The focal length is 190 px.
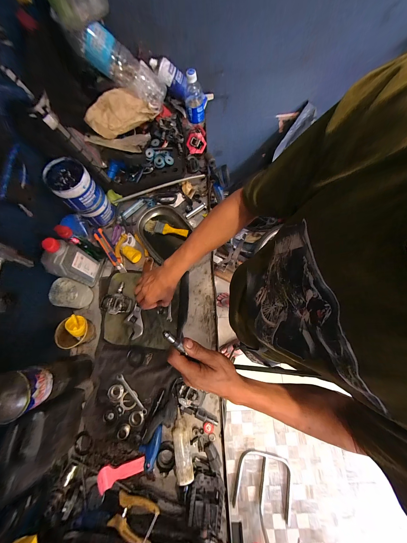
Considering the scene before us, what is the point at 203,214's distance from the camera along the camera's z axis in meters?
0.640

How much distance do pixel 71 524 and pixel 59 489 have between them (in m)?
0.075

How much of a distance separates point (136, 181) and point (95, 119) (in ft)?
0.644

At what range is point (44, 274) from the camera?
1.487 feet

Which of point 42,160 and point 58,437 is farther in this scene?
point 42,160

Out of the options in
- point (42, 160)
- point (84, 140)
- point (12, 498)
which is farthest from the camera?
point (84, 140)

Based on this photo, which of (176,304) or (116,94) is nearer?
(176,304)

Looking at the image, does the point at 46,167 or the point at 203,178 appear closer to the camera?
the point at 46,167

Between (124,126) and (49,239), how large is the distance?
1.467ft

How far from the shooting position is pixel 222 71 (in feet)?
2.234

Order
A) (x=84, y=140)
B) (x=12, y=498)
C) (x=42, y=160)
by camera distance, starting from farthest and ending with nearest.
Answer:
(x=84, y=140) → (x=42, y=160) → (x=12, y=498)

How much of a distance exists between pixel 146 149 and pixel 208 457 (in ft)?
2.830

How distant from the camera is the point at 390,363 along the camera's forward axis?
0.344m

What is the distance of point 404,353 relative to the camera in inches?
13.38

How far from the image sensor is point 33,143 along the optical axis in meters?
0.425

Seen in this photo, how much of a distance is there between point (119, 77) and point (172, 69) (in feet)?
0.556

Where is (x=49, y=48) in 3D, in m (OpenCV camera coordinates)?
(-0.410, -0.582, 0.521)

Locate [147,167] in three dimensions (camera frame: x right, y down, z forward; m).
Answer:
(-0.186, -0.332, 0.626)

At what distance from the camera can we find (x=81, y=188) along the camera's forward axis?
48.2 centimetres

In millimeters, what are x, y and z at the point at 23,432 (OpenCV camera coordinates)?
(-323, 289, 314)

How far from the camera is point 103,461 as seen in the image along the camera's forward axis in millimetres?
430

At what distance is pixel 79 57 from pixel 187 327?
0.819 m

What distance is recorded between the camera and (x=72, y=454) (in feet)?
1.387
